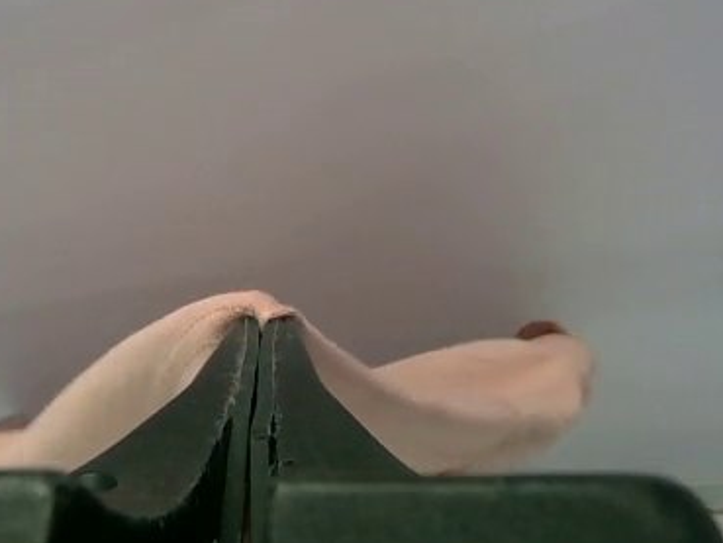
From where this photo was taken, how far away is point (622, 394)? Answer in a sentence.

Its depth is about 25.4 inches.

What's the distance to point (712, 438) from the camera position? Answer in a sentence.

Its depth is about 26.5 inches.

Could you estimate how far point (567, 181) is from the camera? Tell me briefly.

Maybe 19.8 inches.

Could you check which is nearer to the camera, point (210, 400) or point (51, 396)? Tell me briefly.

Should be point (210, 400).

Quick check: how far is point (353, 267) from point (622, 394)? Tell me briefly.

Approximately 9.8 inches.

Depth order question: does point (353, 267) come after point (285, 367) going away from the camera? (yes/no)

yes

Report the point-to-point distance between point (712, 438) and point (51, 396). Answer in a sentence.

My estimate is 23.2 inches.

How far off is point (210, 400) from point (567, 181)? Answer in a sentence.

It's about 17.2 inches.

